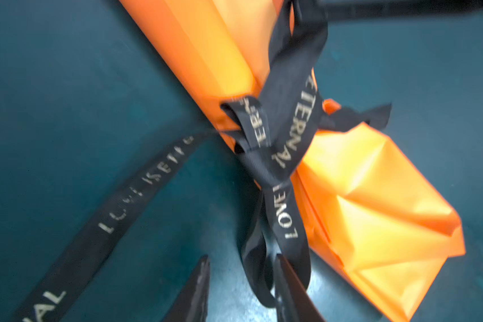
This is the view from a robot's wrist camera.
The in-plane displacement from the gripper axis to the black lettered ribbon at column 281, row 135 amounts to 0.027 m to the right and 0.046 m up.
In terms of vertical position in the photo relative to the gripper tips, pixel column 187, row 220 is further up.
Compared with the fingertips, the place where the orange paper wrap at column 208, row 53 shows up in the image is higher.
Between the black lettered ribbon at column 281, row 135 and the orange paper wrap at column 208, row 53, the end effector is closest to the black lettered ribbon.
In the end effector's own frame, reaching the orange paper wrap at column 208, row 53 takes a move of 0.022 m to the left, 0.090 m up and 0.091 m forward.
